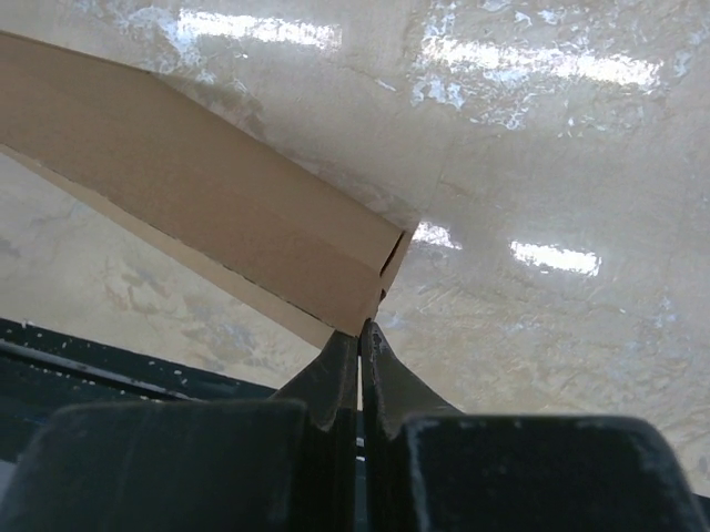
Q: does the gripper's pointing line pass within 3.5 cm of the box located at 235,211
A: No
Q: The box located at 235,211 is how far from the camera? Give it in centimeters. A rough figure will do.
A: 17
